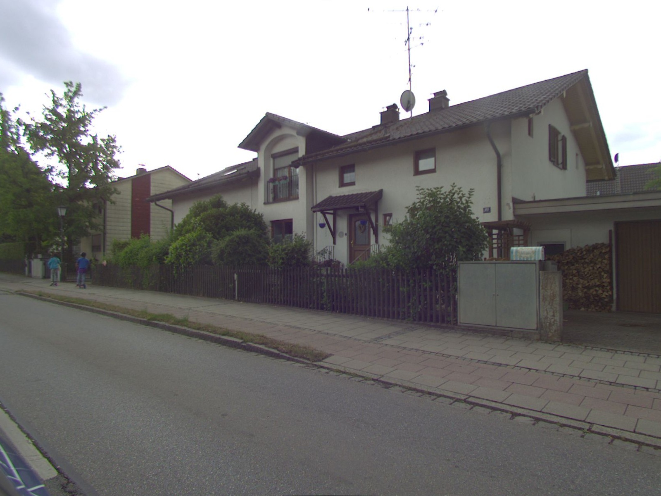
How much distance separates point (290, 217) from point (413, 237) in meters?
8.81

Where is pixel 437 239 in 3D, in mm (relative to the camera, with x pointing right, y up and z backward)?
(2028, 150, -7812)

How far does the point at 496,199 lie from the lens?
11.4 m

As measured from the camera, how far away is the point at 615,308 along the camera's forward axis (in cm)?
1056

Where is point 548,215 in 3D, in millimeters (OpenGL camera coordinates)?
(6045, 863, -11454)

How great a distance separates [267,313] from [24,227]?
24.3m

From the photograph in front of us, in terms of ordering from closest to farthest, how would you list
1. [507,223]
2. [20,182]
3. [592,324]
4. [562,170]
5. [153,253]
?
[592,324] < [507,223] < [562,170] < [153,253] < [20,182]

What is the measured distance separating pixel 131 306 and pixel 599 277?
12.6 m

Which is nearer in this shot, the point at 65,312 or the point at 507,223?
the point at 507,223

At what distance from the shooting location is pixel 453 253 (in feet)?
25.2

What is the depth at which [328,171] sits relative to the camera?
15638 millimetres

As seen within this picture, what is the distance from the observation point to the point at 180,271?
1422 centimetres

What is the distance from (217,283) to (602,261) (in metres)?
10.7

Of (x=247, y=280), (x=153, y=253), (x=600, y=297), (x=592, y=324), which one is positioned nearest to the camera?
(x=592, y=324)

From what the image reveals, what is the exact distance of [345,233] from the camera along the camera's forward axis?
15.0 metres

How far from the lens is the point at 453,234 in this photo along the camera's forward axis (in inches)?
305

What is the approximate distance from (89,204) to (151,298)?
2467 cm

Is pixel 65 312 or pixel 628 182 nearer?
pixel 65 312

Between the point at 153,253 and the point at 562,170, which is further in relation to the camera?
the point at 153,253

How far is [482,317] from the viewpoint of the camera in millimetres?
7095

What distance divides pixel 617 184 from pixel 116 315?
143ft

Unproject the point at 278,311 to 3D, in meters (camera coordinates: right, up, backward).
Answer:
(-1.29, -1.50, -10.14)

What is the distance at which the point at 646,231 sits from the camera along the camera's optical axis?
1033 centimetres
